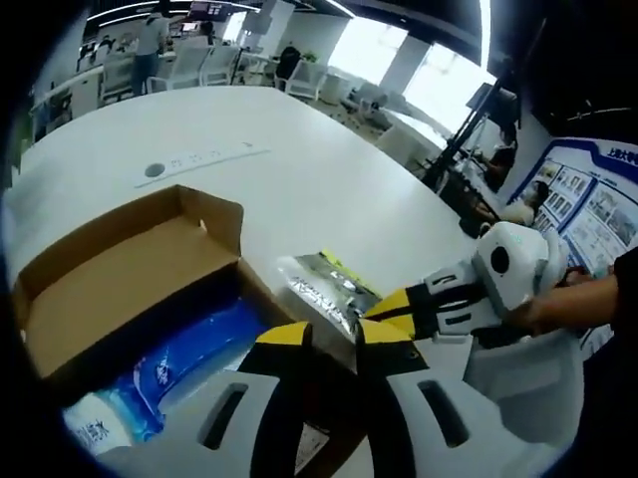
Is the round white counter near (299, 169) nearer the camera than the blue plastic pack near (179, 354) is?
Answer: no
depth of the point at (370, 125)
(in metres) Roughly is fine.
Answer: 3.78
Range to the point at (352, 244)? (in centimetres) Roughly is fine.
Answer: 34
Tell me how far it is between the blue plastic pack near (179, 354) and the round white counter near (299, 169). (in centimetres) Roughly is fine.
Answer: 39
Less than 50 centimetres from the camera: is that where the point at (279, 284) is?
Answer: yes
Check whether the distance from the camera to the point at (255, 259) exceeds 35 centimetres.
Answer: no
